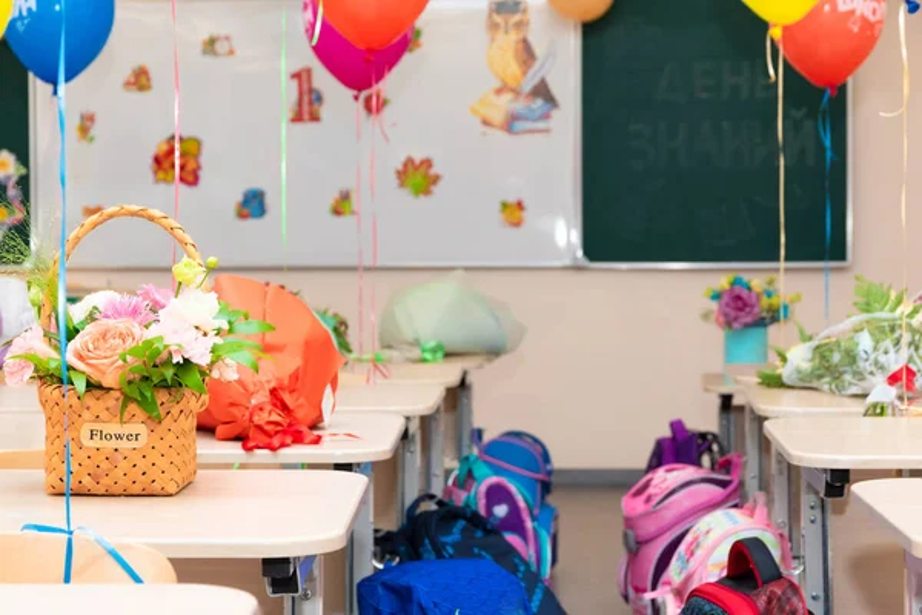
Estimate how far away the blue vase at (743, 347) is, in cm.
399.2
